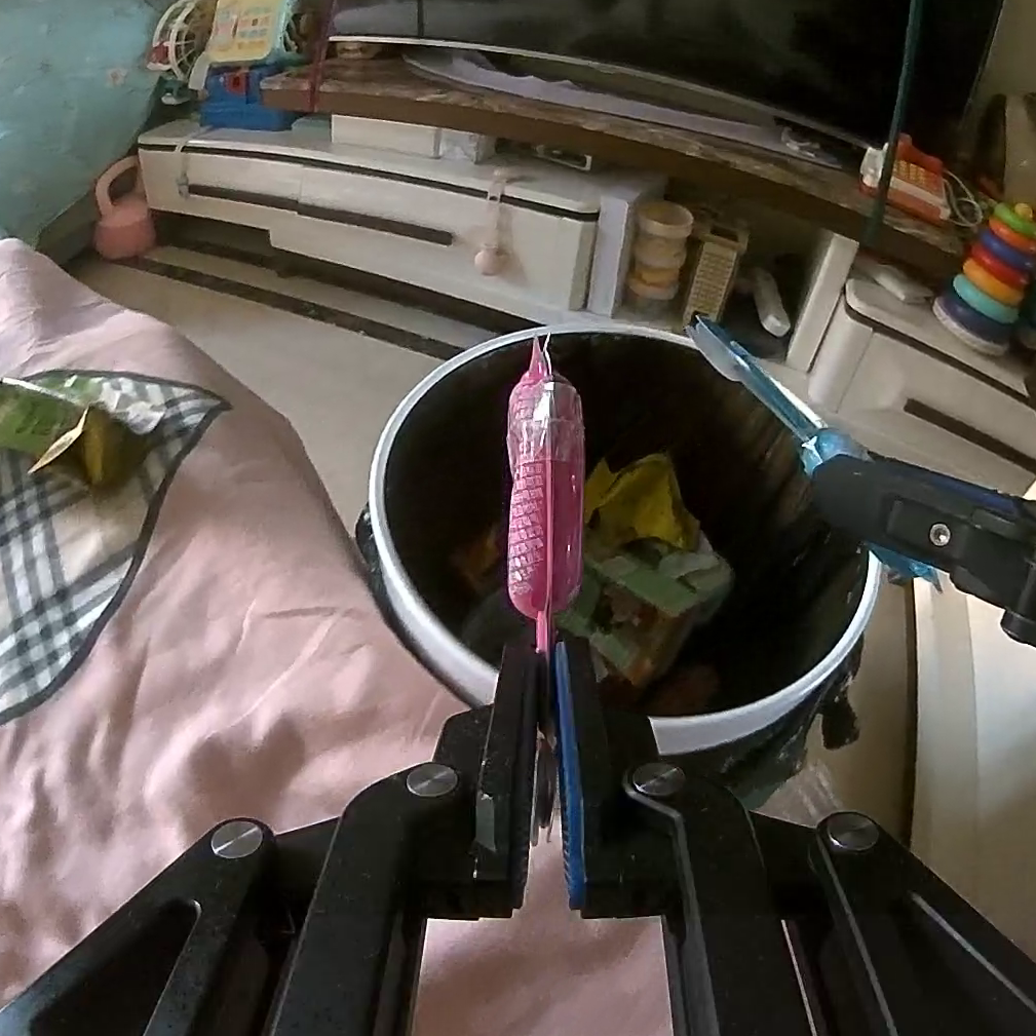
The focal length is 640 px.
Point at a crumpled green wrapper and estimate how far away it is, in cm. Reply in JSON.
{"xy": [43, 431], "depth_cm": 22.5}
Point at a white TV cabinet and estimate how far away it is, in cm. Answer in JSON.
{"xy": [403, 219], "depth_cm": 104.4}
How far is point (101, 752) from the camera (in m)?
0.165
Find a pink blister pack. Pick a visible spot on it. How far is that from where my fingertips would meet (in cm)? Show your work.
Where the fingertips would meet: at (535, 664), depth ≈ 13.1 cm
Pink blister pack: at (544, 477), depth ≈ 13.4 cm
Forward = object depth − fingertip depth = 13.4 − 13.1 = 0.3 cm
Right of the fingertips ≈ 0.2 cm
Down from the fingertips ≈ -3.9 cm
Total distance = √(forward² + right² + down²) = √(0.3² + 0.2² + (-3.9)²) = 3.9 cm
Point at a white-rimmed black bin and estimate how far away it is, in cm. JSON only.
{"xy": [757, 610], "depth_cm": 30.6}
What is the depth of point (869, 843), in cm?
6.2
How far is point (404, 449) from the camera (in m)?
0.248
